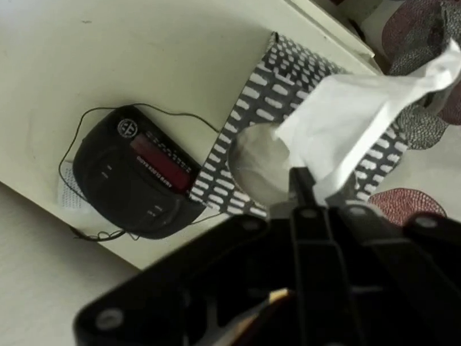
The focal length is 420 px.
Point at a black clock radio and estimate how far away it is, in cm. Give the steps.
Position in the image: (134, 170)
Edges: (89, 133), (188, 224)
Apparent size = sqrt((188 - 89)**2 + (224 - 133)**2) = 134 px
True size ~ 13.5 cm
Distance from the camera = focal length * true size / apparent size = 420 * 13.5 / 134 = 42.3 cm
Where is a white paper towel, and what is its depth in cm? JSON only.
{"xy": [349, 110], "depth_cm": 15.1}
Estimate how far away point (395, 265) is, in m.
0.095
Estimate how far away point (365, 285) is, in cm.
10.5
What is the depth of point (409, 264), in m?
0.095
